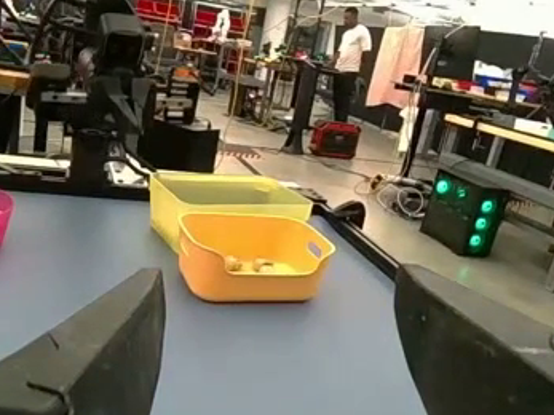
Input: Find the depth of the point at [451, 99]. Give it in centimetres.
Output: roughly 400.9 centimetres
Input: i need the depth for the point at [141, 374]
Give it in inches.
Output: roughly 3.3 inches
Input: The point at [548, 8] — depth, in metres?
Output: roughly 4.468 metres
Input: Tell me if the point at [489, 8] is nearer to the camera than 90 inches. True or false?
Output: false
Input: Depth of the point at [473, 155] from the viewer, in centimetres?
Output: roughly 397.4 centimetres
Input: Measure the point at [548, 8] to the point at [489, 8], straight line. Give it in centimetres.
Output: roughly 47.8 centimetres
